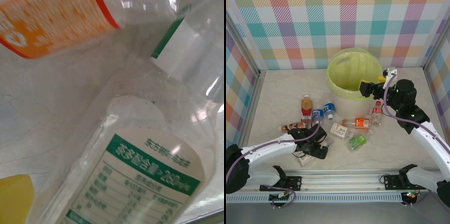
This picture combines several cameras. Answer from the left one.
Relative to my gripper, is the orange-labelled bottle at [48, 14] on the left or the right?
Left.
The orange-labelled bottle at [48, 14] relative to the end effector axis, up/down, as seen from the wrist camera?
71mm up.
